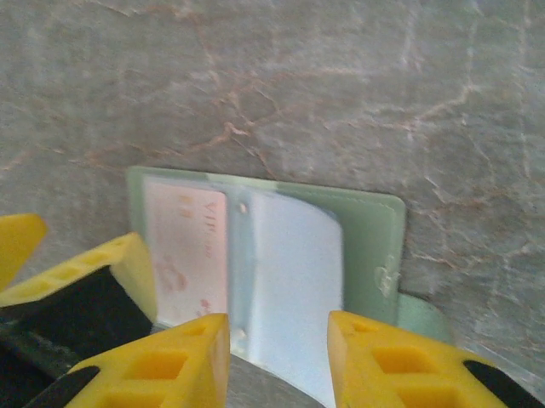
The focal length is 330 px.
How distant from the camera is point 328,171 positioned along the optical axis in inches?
5.81

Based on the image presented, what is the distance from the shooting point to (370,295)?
14.6 centimetres

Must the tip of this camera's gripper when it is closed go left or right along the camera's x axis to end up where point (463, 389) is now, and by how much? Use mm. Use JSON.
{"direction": "right", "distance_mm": 31}

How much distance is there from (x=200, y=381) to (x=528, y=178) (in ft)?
0.392

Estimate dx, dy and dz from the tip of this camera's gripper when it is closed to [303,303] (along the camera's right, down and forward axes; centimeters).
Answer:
(1.3, 1.4, 6.5)

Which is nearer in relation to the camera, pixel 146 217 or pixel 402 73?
pixel 402 73

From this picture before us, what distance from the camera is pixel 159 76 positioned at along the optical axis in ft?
0.616

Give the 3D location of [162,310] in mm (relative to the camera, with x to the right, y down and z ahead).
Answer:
(-73, 70, 212)

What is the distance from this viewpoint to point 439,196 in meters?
0.127

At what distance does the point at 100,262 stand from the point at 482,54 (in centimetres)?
15.8

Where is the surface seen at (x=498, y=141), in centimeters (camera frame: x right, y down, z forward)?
(7.7, -2.1, 11.5)

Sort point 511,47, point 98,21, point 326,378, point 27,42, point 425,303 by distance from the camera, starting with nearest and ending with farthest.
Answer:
point 511,47 < point 425,303 < point 326,378 < point 98,21 < point 27,42

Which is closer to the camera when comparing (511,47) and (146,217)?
(511,47)

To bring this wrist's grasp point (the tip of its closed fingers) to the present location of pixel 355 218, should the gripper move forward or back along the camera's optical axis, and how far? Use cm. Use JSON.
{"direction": "forward", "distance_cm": 5.1}

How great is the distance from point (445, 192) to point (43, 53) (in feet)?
0.924

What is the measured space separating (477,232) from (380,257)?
0.124 feet

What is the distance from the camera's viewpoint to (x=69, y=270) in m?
0.124

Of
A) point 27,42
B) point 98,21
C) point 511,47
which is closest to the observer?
point 511,47

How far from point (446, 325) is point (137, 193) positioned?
7.32 inches

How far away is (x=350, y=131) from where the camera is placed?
0.459 feet

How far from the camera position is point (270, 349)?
0.563 feet

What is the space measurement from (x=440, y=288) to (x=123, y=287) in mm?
125

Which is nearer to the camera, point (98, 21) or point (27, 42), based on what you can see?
point (98, 21)

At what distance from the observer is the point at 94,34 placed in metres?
0.209

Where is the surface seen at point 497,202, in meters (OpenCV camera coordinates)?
(0.079, 0.001, 0.118)

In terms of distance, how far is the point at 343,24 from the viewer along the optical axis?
5.27 inches

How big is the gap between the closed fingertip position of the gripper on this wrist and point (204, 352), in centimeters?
2.9
